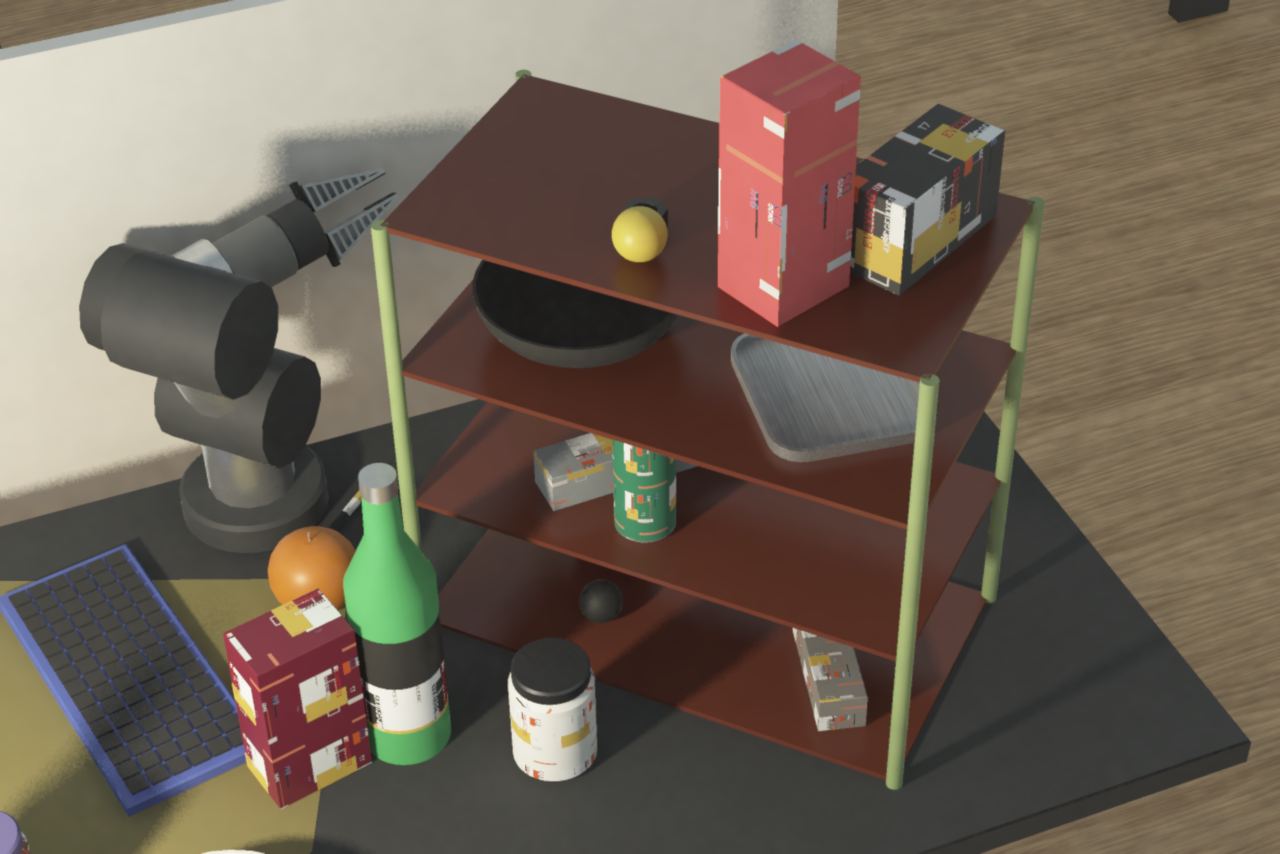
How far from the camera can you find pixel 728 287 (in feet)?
5.77

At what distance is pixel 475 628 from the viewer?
83.16 inches

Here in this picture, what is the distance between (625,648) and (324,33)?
66.3cm

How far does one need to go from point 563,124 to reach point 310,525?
1.659ft

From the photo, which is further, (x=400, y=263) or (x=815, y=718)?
(x=400, y=263)

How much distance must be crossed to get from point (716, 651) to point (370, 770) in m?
0.33

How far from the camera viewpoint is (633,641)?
6.880 ft

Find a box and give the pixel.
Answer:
(923, 196)

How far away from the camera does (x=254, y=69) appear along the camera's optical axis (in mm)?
2228

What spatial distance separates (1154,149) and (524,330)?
210.1 centimetres

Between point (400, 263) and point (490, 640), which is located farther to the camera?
point (400, 263)

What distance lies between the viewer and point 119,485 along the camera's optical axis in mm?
2475

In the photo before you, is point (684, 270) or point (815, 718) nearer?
point (684, 270)

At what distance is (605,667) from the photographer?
207.3cm

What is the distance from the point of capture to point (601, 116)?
1.95m

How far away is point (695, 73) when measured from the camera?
2433mm

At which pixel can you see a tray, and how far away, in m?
[822, 401], 1.888 m

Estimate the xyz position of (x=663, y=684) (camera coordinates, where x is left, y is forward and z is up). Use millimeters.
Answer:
(-21, 2057, -228)

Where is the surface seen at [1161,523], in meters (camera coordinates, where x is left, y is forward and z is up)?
(-0.703, 3.126, -0.130)
